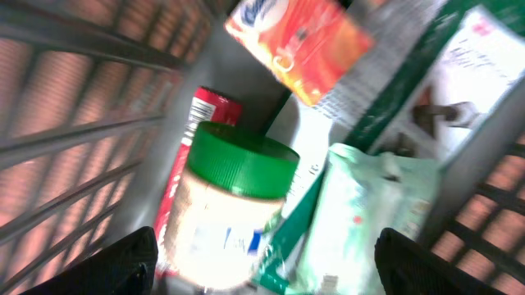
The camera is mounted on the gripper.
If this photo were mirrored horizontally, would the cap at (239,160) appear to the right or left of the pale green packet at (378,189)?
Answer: right
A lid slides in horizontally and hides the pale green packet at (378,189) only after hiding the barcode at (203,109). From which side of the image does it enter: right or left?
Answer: left
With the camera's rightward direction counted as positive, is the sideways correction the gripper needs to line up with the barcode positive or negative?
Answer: negative
